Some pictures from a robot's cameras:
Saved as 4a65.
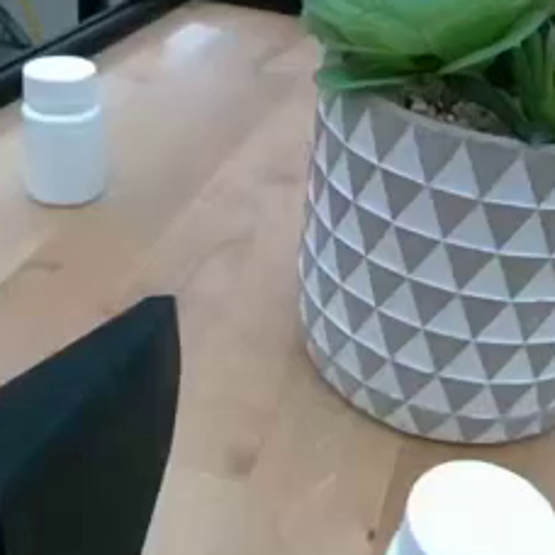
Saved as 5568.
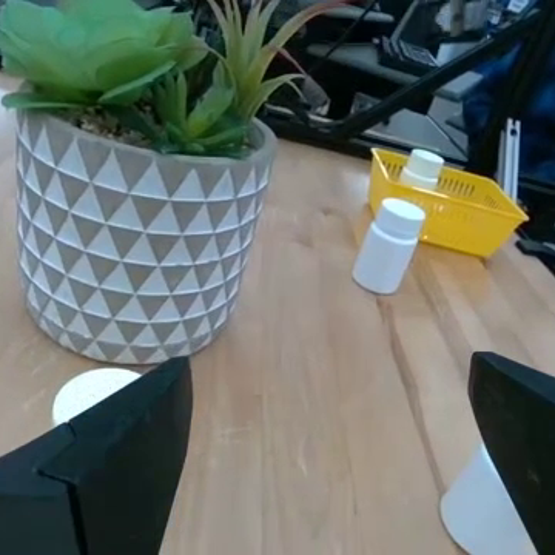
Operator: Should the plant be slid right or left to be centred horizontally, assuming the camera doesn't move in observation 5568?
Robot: right
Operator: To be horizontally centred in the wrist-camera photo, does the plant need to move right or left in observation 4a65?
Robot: left
